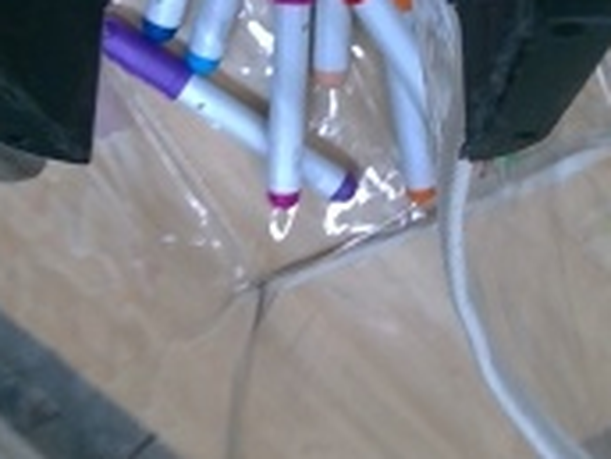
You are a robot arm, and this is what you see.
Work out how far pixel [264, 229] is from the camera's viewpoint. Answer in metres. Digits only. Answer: 0.381
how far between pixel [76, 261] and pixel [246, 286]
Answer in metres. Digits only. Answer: 0.089
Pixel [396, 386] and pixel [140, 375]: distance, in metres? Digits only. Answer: 0.144
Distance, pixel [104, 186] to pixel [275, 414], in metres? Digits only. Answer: 0.169
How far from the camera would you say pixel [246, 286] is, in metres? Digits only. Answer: 0.403
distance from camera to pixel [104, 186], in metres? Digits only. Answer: 0.378
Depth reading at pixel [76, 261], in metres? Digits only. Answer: 0.408
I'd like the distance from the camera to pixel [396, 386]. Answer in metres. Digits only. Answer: 0.431
